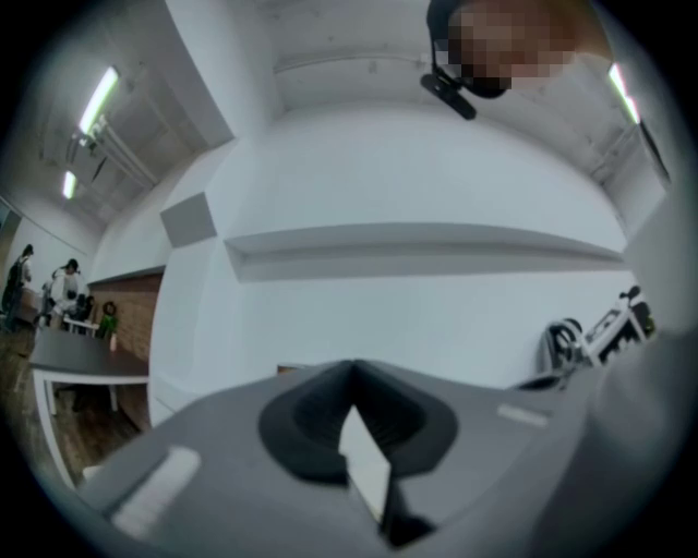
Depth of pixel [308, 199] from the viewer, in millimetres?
633 millimetres.
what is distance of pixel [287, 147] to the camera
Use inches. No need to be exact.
33 inches.
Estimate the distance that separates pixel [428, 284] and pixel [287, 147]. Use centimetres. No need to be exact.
112 centimetres.
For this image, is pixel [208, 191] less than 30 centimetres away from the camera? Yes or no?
No.
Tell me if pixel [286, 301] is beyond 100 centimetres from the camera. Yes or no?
No.
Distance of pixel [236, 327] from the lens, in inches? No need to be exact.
25 inches.
